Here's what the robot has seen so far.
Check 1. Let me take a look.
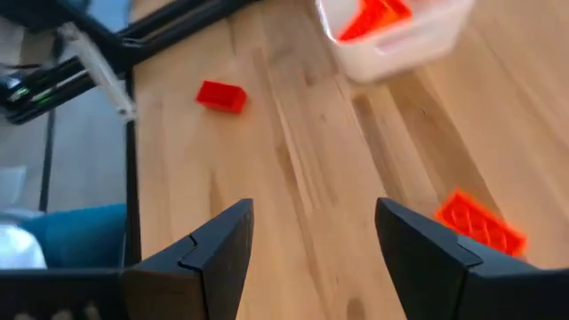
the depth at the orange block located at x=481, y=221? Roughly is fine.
approximately 24 centimeters
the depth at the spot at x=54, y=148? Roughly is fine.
approximately 170 centimeters
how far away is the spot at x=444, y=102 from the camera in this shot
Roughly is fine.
approximately 30 centimeters
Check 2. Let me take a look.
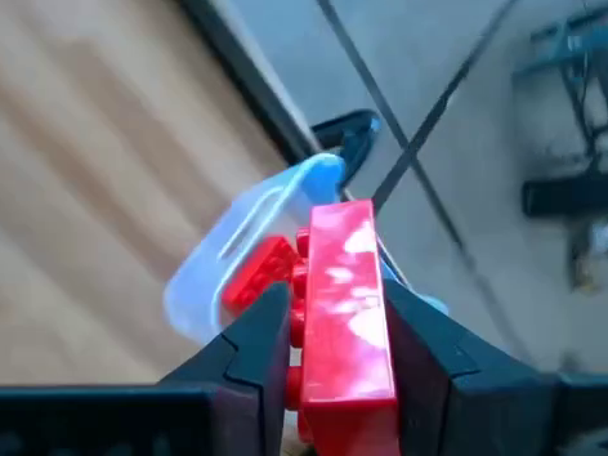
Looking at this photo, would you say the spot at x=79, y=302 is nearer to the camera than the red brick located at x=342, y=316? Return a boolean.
false
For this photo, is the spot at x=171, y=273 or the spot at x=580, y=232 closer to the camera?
the spot at x=171, y=273
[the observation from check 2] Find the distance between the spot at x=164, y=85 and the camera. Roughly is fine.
approximately 28 centimeters
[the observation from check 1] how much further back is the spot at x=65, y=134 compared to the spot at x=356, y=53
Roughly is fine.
approximately 144 centimeters
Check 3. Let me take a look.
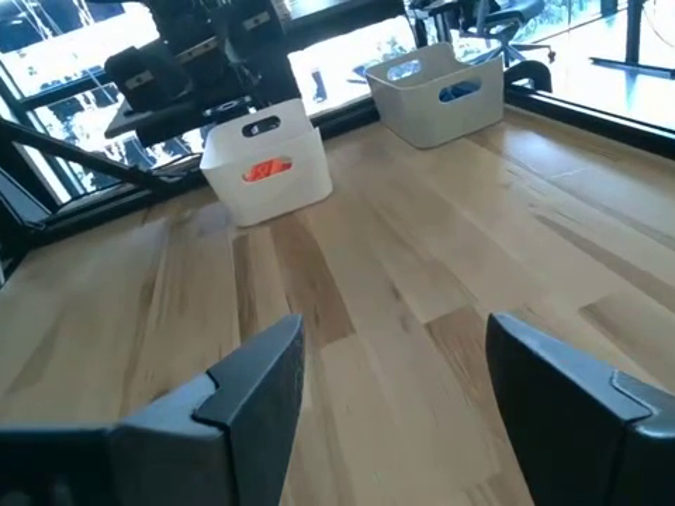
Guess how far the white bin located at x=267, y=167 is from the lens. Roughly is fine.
approximately 50 centimeters
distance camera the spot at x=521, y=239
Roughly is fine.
approximately 36 centimeters
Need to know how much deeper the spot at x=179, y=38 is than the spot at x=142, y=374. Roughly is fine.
approximately 13 centimeters
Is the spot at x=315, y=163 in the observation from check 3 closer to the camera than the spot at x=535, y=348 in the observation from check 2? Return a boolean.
true
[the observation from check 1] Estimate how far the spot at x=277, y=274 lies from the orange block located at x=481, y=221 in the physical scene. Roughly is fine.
approximately 20 centimeters
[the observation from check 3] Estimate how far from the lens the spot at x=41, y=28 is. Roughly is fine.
approximately 281 centimeters
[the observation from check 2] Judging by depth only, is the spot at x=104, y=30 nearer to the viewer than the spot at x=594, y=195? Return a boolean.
true
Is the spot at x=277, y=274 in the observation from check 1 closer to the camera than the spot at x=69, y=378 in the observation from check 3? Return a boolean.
true
